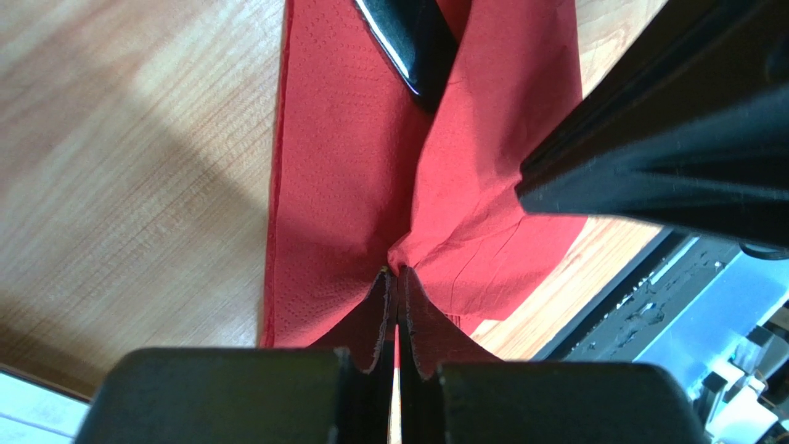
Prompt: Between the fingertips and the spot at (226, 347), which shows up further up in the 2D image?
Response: The fingertips.

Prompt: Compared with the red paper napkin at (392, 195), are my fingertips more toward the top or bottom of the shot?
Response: Bottom.

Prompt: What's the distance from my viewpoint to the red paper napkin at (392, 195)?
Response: 13.3 cm.

